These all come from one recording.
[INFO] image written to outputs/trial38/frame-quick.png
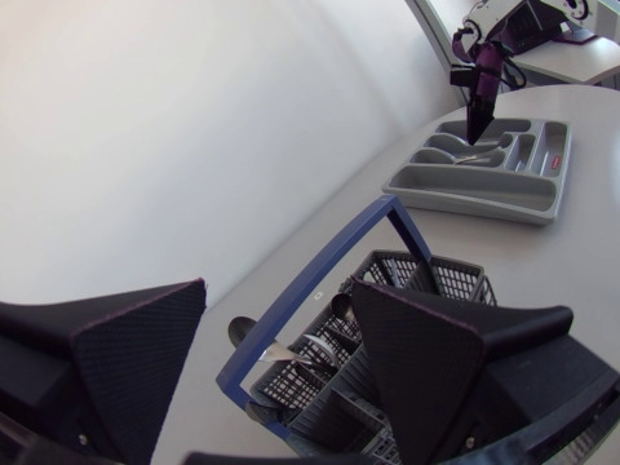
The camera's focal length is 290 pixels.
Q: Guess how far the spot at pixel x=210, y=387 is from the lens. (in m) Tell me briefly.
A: Approximately 0.476 m.
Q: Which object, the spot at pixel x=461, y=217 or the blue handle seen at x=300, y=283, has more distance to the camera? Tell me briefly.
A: Farther: the spot at pixel x=461, y=217
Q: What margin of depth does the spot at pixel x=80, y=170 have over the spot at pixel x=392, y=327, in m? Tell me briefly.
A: 0.438 m behind.
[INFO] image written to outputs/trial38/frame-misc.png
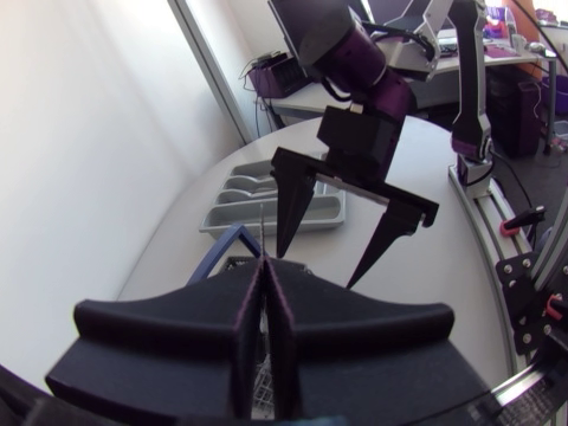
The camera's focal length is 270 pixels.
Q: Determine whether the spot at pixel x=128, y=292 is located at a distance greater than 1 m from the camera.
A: no
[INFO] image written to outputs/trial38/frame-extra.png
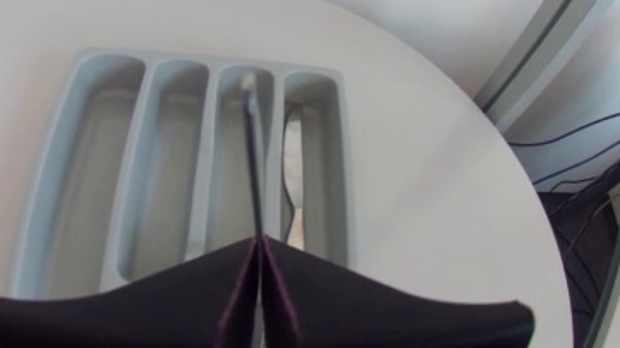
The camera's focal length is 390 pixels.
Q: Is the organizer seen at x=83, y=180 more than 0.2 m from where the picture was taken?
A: yes
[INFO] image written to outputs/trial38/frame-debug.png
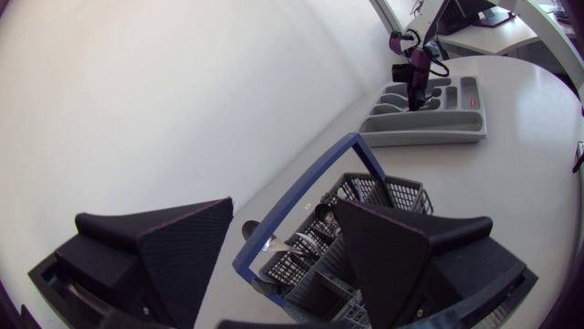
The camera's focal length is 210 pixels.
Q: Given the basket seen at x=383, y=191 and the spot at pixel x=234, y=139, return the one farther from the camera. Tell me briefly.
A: The spot at pixel x=234, y=139.
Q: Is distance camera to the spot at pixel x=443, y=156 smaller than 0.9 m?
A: yes
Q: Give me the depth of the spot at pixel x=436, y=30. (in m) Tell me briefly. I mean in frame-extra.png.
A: It's 0.674 m away.
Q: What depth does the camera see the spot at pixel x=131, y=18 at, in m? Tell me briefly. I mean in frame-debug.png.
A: 0.501 m.
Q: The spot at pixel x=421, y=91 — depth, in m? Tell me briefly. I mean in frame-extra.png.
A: 0.500 m or so.
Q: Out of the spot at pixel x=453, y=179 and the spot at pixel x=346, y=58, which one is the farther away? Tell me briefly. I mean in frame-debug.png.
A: The more distant is the spot at pixel x=346, y=58.
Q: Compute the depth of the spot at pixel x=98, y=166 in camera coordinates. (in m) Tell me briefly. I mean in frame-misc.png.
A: That's 0.658 m.
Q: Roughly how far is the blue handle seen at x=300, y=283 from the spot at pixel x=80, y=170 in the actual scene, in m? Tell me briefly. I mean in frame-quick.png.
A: Roughly 0.633 m.
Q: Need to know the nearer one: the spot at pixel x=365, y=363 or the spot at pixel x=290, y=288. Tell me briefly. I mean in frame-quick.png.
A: I'd say the spot at pixel x=290, y=288.
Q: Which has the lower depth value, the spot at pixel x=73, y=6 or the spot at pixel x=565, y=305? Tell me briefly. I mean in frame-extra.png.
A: The spot at pixel x=565, y=305 is in front.
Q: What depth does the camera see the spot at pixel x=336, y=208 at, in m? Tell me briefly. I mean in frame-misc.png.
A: About 0.611 m from the camera.
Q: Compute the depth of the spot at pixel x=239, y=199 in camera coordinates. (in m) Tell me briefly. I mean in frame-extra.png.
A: Depth: 0.362 m.
